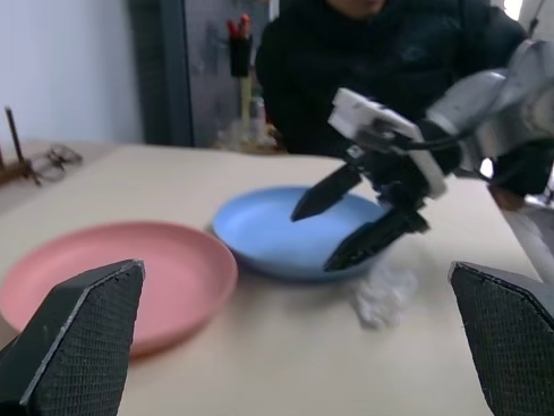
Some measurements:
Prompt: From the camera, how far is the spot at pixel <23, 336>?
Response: Maybe 6.4 centimeters.

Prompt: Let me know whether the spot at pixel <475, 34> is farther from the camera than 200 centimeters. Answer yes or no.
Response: no

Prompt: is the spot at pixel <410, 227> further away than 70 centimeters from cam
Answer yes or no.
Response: no

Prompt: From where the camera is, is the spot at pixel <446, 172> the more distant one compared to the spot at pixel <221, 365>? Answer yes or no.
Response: yes

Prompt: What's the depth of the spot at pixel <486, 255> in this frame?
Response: Its depth is about 45.9 centimeters.

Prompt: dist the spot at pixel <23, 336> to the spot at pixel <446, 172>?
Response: Best guess: 36.3 centimeters.

